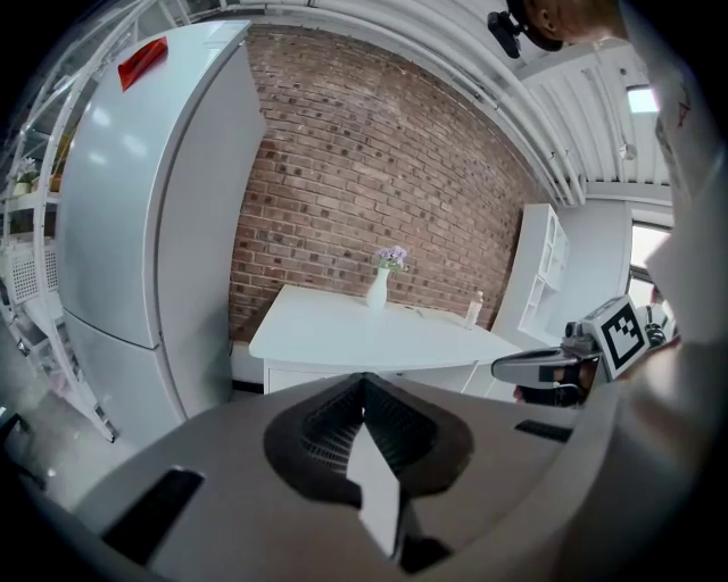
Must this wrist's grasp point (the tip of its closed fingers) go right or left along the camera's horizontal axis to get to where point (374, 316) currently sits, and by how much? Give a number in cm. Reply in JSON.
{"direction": "right", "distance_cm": 3.7}

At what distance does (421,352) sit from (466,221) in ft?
3.555

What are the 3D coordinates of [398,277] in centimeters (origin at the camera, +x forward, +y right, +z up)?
(104.8, 21.2, 7.8)

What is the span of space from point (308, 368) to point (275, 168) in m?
0.901

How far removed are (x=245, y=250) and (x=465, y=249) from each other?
141.7 cm

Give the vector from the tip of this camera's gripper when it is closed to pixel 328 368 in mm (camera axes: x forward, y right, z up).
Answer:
(322, -105, -157)

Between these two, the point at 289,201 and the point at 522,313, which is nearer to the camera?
the point at 289,201

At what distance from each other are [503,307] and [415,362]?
4.878ft

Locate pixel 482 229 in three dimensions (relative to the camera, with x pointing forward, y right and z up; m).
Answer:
(1.166, 0.941, 0.490)

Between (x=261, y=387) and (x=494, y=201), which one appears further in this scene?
(x=494, y=201)

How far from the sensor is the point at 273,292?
0.846 metres

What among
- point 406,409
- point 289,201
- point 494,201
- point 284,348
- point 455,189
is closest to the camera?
point 406,409

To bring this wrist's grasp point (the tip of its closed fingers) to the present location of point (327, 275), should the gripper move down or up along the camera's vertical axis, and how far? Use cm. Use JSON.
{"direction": "up", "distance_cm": 13.4}

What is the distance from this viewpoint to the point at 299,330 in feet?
1.501

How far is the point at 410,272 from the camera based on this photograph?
1.062 meters

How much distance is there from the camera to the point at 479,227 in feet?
3.777

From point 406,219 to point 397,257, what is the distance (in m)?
0.334

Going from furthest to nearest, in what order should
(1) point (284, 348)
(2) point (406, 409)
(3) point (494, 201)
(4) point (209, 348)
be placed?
(3) point (494, 201), (4) point (209, 348), (1) point (284, 348), (2) point (406, 409)

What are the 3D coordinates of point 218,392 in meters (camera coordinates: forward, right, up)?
(0.622, -0.718, -0.506)

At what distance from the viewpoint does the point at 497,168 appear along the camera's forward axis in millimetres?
1079

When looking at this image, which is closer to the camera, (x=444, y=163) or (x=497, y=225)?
(x=444, y=163)

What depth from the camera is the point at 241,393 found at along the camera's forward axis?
32.86 inches

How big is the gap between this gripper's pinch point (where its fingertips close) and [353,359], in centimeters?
30.4

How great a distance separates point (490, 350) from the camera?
2.105 ft

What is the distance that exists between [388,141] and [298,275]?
36.28 inches

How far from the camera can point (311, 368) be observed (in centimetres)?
41.8

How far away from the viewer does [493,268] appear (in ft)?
4.315
